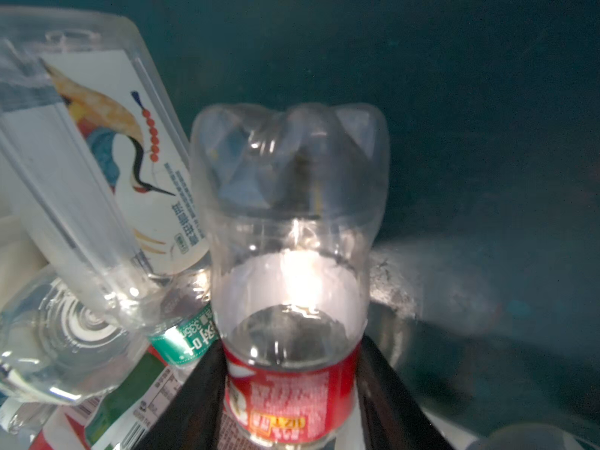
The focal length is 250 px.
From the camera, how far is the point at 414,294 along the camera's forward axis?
0.122 metres

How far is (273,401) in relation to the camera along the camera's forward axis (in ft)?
0.255

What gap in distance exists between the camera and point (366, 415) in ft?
0.288

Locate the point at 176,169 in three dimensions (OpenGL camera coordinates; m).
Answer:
(-0.049, 0.021, -0.095)

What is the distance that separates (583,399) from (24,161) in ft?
0.742

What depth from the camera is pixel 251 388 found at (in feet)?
0.255

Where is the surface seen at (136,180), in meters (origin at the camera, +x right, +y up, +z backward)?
(-0.057, 0.015, -0.084)

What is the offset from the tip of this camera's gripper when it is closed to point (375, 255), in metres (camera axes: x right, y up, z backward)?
(0.040, 0.035, -0.022)

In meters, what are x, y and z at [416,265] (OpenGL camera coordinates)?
(0.051, -0.016, -0.117)

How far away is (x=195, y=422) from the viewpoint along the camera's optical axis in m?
0.067

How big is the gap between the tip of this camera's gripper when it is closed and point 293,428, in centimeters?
2.0

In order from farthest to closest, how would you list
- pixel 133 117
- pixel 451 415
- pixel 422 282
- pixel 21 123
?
pixel 451 415, pixel 422 282, pixel 133 117, pixel 21 123

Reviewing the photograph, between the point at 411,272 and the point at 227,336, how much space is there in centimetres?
8.3

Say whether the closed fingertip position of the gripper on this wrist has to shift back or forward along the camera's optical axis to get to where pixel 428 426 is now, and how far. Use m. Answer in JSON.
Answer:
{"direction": "back", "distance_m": 0.034}

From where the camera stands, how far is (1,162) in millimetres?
63

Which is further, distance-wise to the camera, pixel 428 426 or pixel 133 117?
pixel 133 117

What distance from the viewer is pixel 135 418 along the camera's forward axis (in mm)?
120

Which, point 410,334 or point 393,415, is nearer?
point 393,415

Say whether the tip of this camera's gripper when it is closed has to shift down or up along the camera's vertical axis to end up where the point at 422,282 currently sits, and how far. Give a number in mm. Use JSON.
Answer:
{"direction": "up", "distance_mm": 23}

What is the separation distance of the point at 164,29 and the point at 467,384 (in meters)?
0.209

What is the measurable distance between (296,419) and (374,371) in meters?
0.028

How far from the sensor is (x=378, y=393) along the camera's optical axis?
7.5cm

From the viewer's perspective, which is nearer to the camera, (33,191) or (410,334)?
(33,191)

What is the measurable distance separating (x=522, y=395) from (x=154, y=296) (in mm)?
169

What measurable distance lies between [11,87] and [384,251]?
0.135 meters

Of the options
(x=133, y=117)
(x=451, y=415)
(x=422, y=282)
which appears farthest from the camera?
(x=451, y=415)

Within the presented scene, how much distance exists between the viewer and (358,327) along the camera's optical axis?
0.088 meters
